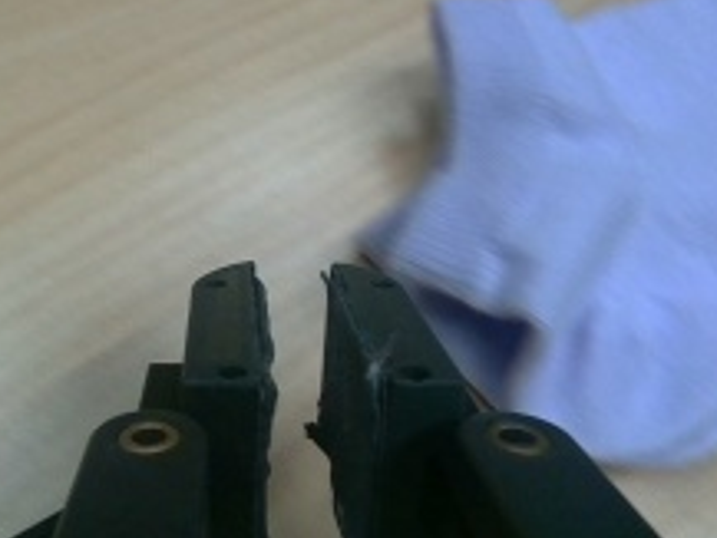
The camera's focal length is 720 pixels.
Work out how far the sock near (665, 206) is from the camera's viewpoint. Depth: 6.6 in.
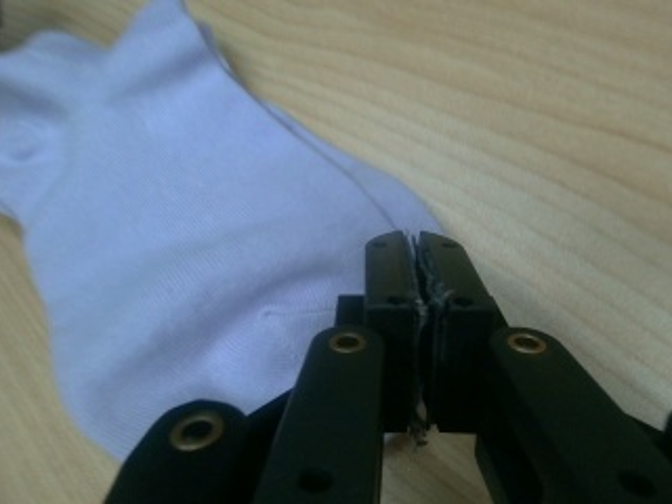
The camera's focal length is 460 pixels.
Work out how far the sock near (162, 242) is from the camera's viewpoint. Depth: 5.3 in.
